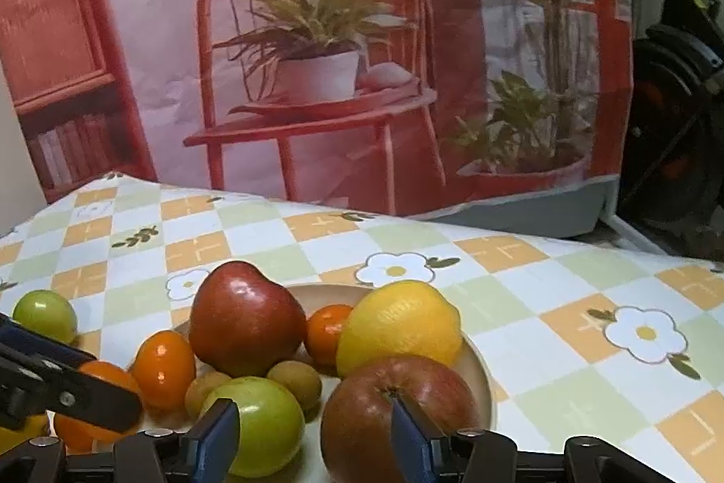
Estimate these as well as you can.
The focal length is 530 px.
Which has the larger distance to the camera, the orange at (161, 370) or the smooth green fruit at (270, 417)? The orange.
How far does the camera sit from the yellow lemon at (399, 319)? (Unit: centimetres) 24 centimetres.
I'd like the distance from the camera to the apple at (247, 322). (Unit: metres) 0.26 metres.
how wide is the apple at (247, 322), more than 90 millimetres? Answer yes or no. No.
